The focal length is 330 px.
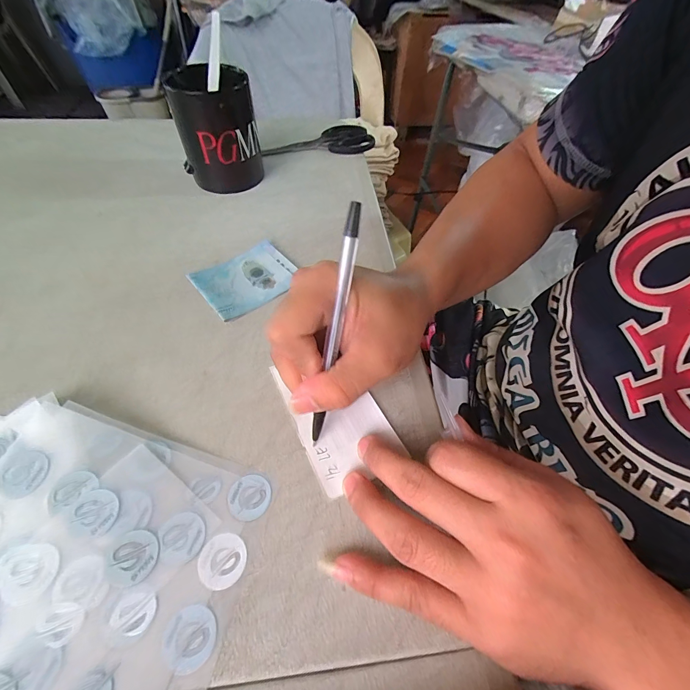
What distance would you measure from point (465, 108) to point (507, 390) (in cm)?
128.6

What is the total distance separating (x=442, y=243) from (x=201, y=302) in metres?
0.200

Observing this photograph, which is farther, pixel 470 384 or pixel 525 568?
pixel 470 384

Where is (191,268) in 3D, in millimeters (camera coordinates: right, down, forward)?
(-139, -69, 301)

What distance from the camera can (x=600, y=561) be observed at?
0.146 meters

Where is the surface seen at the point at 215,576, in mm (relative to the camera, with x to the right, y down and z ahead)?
(-67, 119, 172)

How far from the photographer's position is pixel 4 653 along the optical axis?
0.148 m

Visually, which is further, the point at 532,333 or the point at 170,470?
the point at 532,333

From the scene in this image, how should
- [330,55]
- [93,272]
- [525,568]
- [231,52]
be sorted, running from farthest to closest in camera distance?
[330,55], [231,52], [93,272], [525,568]

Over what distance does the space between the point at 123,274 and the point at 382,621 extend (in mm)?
320

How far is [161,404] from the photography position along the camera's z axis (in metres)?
0.226

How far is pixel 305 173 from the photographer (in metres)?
0.411

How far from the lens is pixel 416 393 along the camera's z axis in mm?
236

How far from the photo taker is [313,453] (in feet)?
0.684

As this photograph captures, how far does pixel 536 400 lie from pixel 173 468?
298 millimetres

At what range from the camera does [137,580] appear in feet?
0.551

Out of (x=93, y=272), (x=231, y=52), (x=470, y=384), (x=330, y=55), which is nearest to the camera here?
(x=93, y=272)

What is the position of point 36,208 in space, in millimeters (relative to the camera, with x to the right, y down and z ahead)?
(-317, -140, 341)

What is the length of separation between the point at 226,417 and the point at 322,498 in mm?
82

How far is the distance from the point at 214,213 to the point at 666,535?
0.466 metres

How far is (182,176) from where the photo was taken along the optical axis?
0.400 meters

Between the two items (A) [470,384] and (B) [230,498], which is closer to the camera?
(B) [230,498]

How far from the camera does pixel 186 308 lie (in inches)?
10.78
